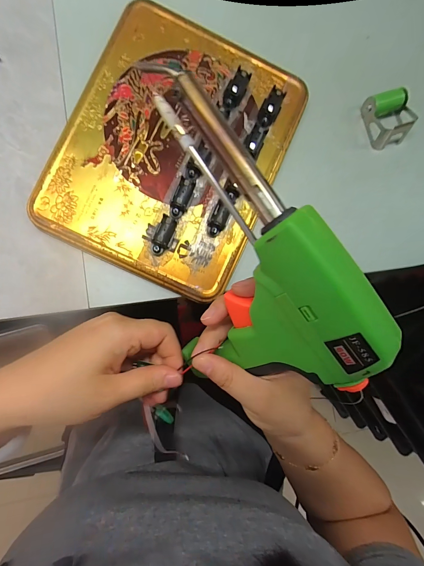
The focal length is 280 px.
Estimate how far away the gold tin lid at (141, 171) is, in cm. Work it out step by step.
Edges: (227, 41), (116, 266)
Physical span ≈ 23.4 cm
Apparent span = sqrt((227 - 116)^2 + (266 - 41)^2) = 251 px
Distance from the camera = focal length * physical span / apparent span = 280 * 23.4 / 251 = 26.1 cm
